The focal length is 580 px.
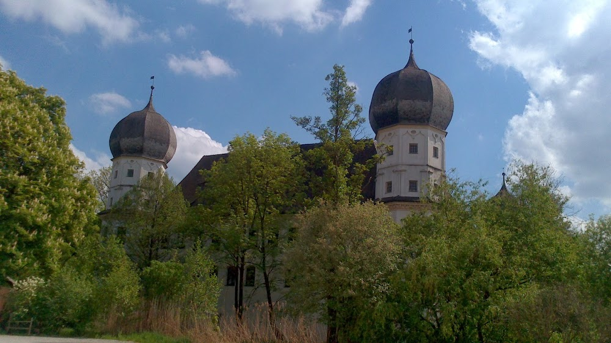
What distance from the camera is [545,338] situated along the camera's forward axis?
1178 cm

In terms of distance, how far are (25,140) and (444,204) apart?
15.7 metres

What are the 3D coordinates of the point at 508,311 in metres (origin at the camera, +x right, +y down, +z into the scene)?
(4.76, 3.30, 13.68)

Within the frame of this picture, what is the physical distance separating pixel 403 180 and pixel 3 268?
68.6ft

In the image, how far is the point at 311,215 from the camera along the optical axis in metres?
19.8

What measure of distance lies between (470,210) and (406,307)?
500cm

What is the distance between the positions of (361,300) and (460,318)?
289cm

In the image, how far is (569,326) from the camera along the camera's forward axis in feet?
37.7

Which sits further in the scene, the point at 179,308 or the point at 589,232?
the point at 179,308

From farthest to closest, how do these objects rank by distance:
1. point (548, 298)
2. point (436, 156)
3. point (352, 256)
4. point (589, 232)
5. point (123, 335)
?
point (436, 156) → point (123, 335) → point (352, 256) → point (589, 232) → point (548, 298)

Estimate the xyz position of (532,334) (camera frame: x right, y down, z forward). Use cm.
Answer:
(479, 344, 1229)

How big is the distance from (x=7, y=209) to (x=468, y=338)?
53.7 ft

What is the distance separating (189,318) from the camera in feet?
78.0

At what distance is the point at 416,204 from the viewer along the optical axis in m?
32.0

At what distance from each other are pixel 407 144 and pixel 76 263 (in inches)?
749

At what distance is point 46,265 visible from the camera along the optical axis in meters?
23.1

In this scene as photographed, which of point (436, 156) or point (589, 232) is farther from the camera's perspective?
point (436, 156)

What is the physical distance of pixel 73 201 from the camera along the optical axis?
78.9 feet

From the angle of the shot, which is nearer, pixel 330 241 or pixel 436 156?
pixel 330 241

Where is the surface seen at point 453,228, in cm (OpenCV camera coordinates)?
(470, 182, 1853)

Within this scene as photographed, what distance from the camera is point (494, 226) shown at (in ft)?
58.1

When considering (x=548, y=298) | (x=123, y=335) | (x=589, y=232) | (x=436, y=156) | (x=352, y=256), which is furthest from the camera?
(x=436, y=156)

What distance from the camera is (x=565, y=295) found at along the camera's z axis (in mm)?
11883
